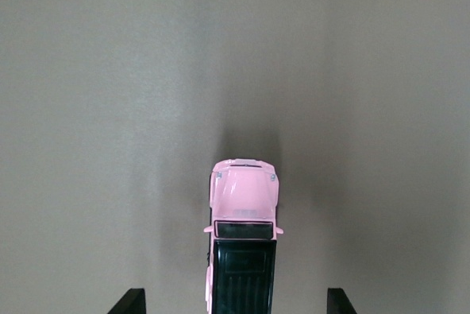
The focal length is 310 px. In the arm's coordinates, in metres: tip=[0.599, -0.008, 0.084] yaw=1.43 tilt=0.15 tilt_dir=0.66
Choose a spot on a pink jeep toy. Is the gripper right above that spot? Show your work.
Pink jeep toy: pixel (244, 230)
Where the gripper would land: (234, 257)
Error right in the picture ≈ 0.008 m
Error up in the picture ≈ 0.015 m
Picture right, in the arm's axes = (cos(yaw), sin(yaw)) = (cos(1.43), sin(1.43)) = (0.140, 0.990)
Picture up, in the arm's axes = (-sin(yaw), cos(yaw)) = (-0.990, 0.140)
Move = error right · picture right + error up · picture up = 0.008 · (0.140, 0.990) + 0.015 · (-0.990, 0.140) = (-0.014, 0.010) m
Goal = tip + move = (0.599, -0.008) + (-0.014, 0.010) = (0.585, 0.002) m
Distance to move = √((-0.014)² + 0.010²) = 0.017 m
Lined up (within 0.02 m)? 0.017 < 0.02, so yes
